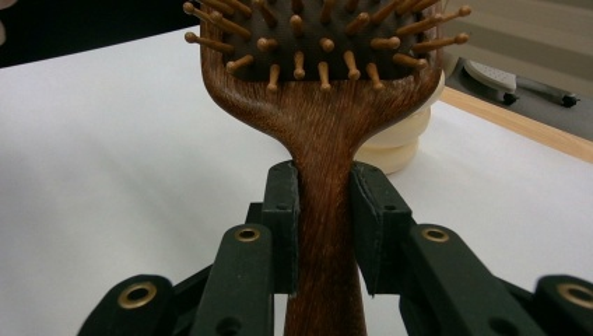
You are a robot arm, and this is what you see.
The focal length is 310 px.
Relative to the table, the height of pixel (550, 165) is 0 inches.
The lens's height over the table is 8 inches.
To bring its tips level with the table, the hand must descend 5 inches.
